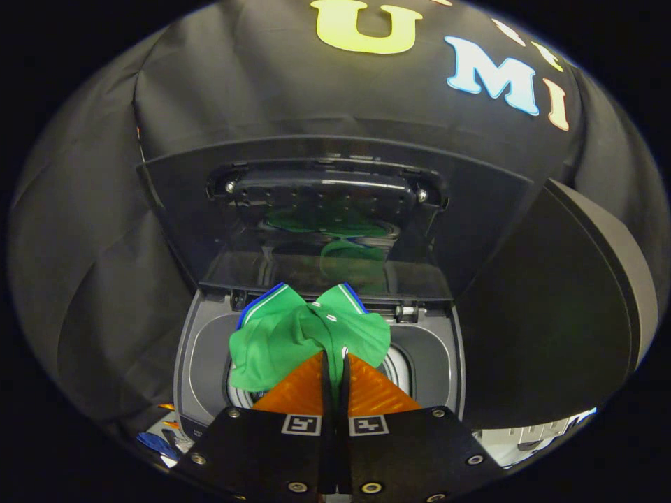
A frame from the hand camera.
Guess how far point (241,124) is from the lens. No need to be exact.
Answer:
19 inches.
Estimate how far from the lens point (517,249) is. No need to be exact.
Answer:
10 inches.
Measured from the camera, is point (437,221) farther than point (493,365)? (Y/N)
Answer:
N.
